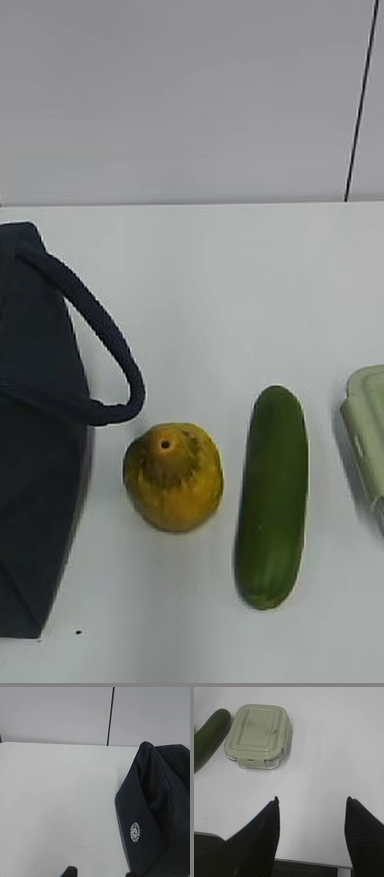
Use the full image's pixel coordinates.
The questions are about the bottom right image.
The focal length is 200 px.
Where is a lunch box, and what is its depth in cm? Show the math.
Pixel: (257, 734)
Endpoints: (229, 733), (287, 739)
Apparent span = √((287 − 229)² + (739 − 733)²) = 58 px
Actual span ≈ 10.6 cm
Distance = focal length × actual span ÷ apparent span = 200 × 10.6 ÷ 58 = 36.6 cm
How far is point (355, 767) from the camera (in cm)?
40.5
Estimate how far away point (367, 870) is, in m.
0.082
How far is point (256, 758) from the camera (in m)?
0.339
